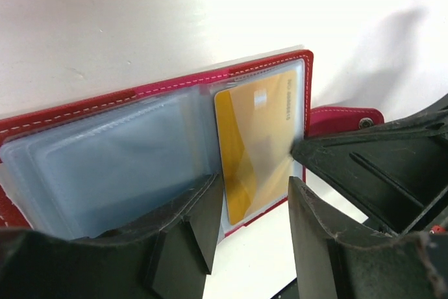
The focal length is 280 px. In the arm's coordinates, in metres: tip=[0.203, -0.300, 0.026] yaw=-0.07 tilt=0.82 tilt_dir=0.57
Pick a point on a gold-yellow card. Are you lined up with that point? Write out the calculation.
Gold-yellow card: at (255, 105)
Where the gripper would land if it went straight down: (236, 169)
Gap right in the picture ~ 0.014 m
Gap up in the picture ~ 0.035 m
Picture right, in the arm's axes = (cos(yaw), sin(yaw)) = (cos(-0.07), sin(-0.07)) = (0.998, -0.070)
Picture up, in the arm's axes = (-sin(yaw), cos(yaw)) = (0.070, 0.998)
Move = gap right * picture right + gap up * picture up = 0.014 * (0.998, -0.070) + 0.035 * (0.070, 0.998) = (0.016, 0.034) m
Target = tip + move = (0.203, -0.300) + (0.016, 0.034) = (0.219, -0.266) m
Length of the move = sqrt(0.016**2 + 0.034**2) = 0.038 m
Lined up (within 0.02 m)? 0.038 >= 0.02, so no
